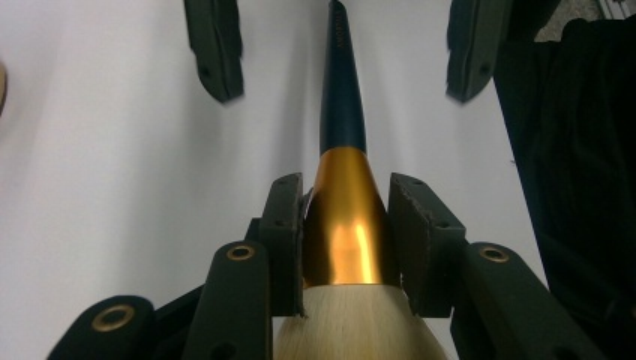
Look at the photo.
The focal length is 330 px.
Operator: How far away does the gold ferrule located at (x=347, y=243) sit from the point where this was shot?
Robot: 7.6 centimetres
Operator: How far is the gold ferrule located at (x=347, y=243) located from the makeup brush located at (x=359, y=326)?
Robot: 1.9 centimetres
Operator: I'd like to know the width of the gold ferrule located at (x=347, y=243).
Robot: 2.1 centimetres
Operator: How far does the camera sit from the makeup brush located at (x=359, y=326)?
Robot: 6.3 centimetres
